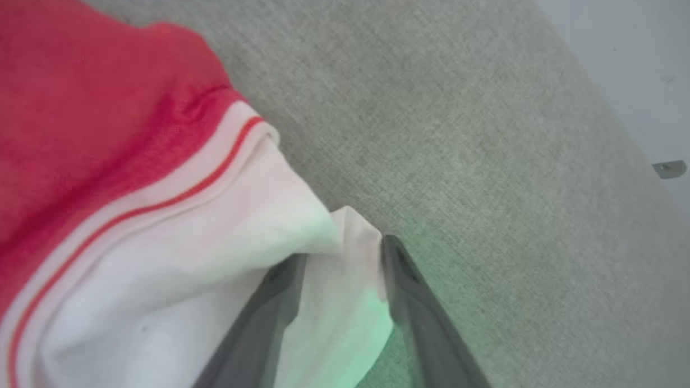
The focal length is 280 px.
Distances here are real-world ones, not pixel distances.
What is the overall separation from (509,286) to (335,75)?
12.0 centimetres

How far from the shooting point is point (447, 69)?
123 millimetres

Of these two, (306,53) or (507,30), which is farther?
(507,30)

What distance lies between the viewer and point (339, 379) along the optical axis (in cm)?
9.9

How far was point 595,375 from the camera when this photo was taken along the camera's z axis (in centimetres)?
14.4

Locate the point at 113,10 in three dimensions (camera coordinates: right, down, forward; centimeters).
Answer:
(-7.6, -6.0, 8.5)

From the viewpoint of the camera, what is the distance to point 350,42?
10.9 cm

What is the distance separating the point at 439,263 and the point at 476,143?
56 mm

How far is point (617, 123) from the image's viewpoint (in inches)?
6.48

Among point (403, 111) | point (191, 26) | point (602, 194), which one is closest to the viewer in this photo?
point (191, 26)

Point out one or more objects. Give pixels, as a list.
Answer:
- pale wall (628, 48)
- small metal fitting (668, 168)

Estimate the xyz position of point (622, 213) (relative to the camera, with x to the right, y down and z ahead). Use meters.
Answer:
(0.164, 0.011, 0.159)

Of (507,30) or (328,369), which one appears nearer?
(328,369)

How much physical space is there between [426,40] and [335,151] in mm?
67

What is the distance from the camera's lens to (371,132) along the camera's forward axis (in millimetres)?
109

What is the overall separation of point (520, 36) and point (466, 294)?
133mm

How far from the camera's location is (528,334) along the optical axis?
12.9 centimetres

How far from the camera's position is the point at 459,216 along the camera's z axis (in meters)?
0.120
